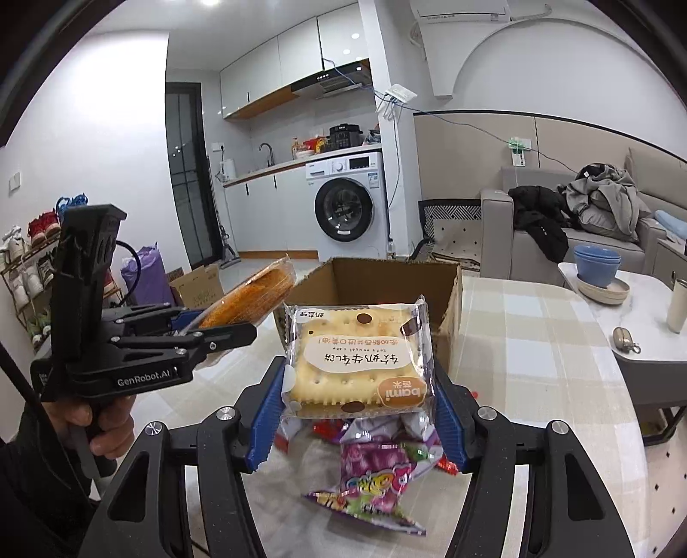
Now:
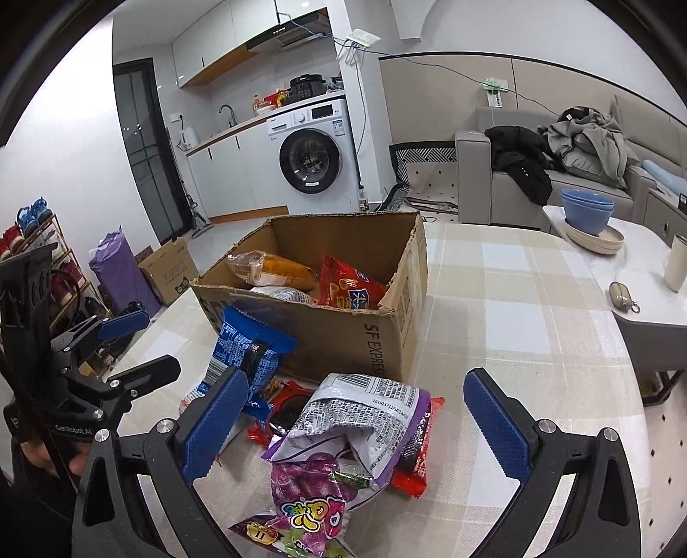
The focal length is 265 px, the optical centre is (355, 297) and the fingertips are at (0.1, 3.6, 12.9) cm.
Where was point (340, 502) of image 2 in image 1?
[407, 467]
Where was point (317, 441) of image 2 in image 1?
[378, 424]
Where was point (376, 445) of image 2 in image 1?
[428, 427]
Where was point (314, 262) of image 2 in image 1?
[367, 299]
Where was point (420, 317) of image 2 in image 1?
[455, 348]
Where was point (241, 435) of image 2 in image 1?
[304, 430]
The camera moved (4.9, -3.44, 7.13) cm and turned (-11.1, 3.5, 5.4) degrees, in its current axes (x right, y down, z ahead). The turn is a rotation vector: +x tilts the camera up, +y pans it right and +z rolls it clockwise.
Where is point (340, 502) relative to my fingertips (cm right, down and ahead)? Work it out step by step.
In image 1: (407, 467)
Lens distortion: too large to triangulate
Depth by eye: about 13.3 cm
Right of the camera: about -1.0 cm
Down from the camera: about 13.3 cm
From the fingertips = (right, down, depth) - fingertips = (-1.0, 13.3, 13.3) - (0.1, 3.6, 12.9) = (-1.1, 9.7, 0.4) cm
If I closed now, would that point be between the fingertips? no
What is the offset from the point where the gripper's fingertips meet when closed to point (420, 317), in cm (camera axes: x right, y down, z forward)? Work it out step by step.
In image 1: (455, 348)
Lens distortion: too large to triangulate
Depth by eye: about 28.8 cm
Right of the camera = (x - centre x) * depth / focal length = (420 - 355) * 28.8 / 265 = 7.1 cm
Down from the camera = (y - centre y) * depth / focal length = (317 - 297) * 28.8 / 265 = 2.2 cm
From the fingertips = (right, down, depth) - fingertips = (7.1, 2.2, 28.8) - (0.1, 3.6, 12.9) = (7.0, -1.4, 15.9) cm
If I closed now, would that point be between the fingertips? no
